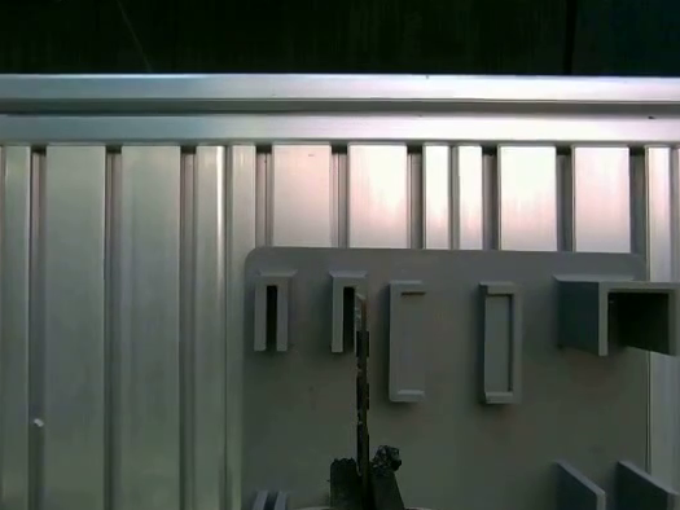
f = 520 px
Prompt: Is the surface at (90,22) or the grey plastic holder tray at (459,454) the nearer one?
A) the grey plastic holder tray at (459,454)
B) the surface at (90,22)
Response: A)

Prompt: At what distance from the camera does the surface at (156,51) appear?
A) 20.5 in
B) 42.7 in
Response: B)

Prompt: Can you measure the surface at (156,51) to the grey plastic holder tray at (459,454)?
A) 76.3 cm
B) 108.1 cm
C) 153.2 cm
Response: B)

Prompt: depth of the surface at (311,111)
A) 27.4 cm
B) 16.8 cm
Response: A)

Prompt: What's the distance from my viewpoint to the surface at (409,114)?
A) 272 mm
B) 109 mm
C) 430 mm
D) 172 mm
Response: A)

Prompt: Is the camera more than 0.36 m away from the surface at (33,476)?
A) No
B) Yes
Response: A)

